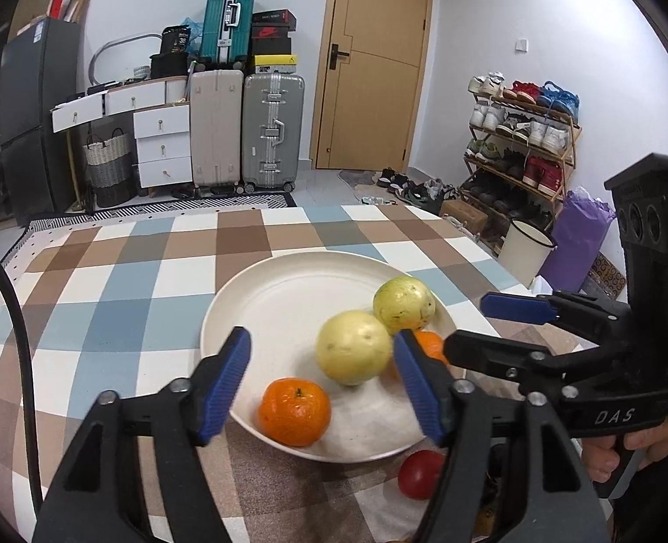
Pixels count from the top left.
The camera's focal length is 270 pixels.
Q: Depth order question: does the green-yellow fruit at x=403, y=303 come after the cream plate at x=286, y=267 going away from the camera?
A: No
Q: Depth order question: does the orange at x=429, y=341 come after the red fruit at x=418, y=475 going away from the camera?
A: Yes
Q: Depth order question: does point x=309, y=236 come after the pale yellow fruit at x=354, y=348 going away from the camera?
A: Yes
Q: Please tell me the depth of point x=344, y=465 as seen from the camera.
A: The depth is 6.0 inches.
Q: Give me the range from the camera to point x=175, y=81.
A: It's about 43.1 inches away.
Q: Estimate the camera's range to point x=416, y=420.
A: Looks like 7.0 inches.
